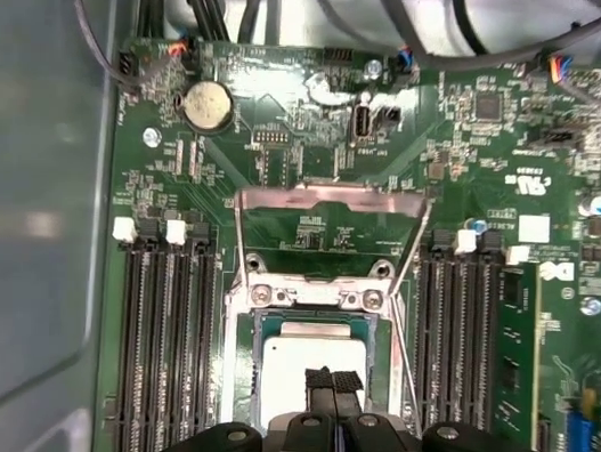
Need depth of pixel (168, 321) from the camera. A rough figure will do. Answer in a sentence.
I'd say 19 cm.
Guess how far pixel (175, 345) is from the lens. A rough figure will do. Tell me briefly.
About 19 cm from the camera.
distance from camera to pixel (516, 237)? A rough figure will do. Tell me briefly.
Depth: 20 cm.
